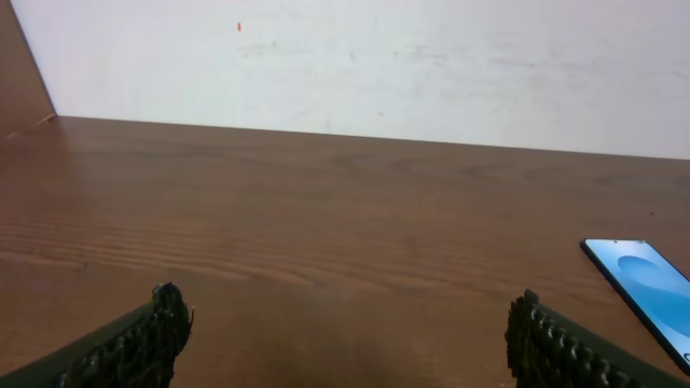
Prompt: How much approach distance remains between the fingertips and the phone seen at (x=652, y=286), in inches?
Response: Around 7.5 inches

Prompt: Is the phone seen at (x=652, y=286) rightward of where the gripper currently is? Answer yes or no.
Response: Yes

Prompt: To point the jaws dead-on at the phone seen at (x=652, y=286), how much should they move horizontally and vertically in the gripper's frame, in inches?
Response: Right 11.5 inches, then down 6.0 inches

